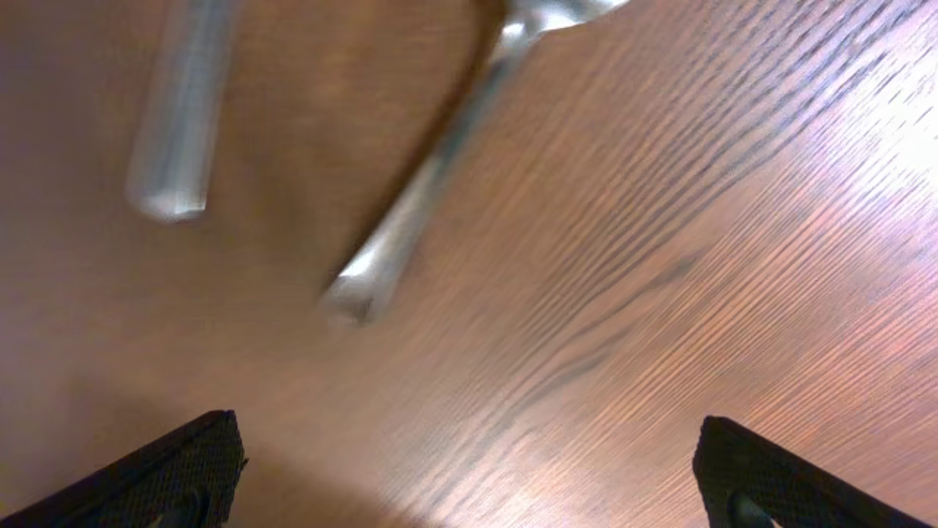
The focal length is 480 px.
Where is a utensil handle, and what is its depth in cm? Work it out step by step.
Location: (170, 162)
Endpoints: (148, 102), (218, 114)
Apparent size = sqrt((218 - 148)^2 + (114 - 102)^2) = 71 px
Real size: about 2.5 cm
Distance = focal length * real size / apparent size = 480 * 2.5 / 71 = 16.9 cm
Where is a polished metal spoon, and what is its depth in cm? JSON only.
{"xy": [359, 292], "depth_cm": 18.7}
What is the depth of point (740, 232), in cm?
16.2
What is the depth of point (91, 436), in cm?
24.3
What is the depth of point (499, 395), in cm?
20.5
